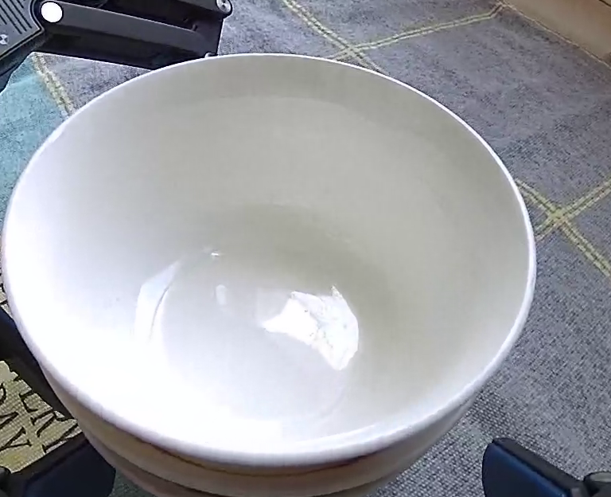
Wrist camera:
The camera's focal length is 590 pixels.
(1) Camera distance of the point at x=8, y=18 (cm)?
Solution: It's 14.7 cm away.
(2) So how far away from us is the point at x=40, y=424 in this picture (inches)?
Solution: It's roughly 7.0 in from the lens.
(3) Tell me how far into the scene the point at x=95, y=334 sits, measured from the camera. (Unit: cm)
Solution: Roughly 11.5 cm from the viewpoint.
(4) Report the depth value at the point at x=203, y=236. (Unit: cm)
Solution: 14.9 cm from the camera.
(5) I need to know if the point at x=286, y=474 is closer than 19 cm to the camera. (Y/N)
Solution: Y
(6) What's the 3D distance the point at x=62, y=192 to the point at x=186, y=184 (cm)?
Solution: 3.5 cm
